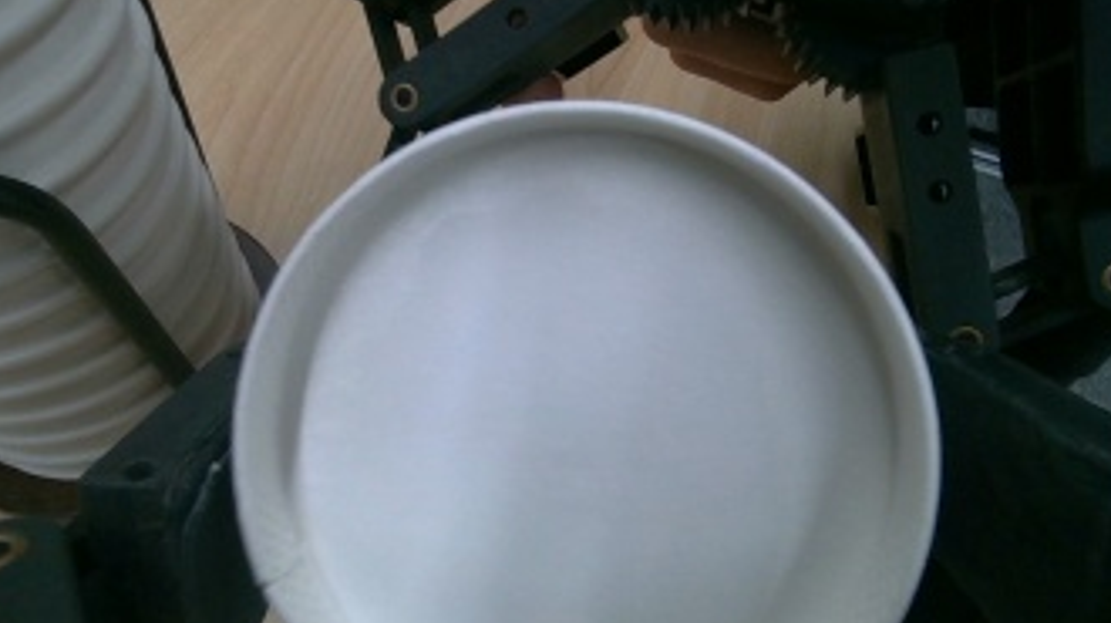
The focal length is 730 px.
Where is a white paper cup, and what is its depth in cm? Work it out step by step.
Position in the image: (587, 436)
Edge pixels: (237, 415), (934, 415)
Span in the image = 934 - 237 = 697 px
Physical span ≈ 6.7 cm
Depth = focal length * physical span / span in the image = 730 * 6.7 / 697 = 7.0 cm
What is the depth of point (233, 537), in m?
0.07
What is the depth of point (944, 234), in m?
0.11
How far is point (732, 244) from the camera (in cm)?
7.2
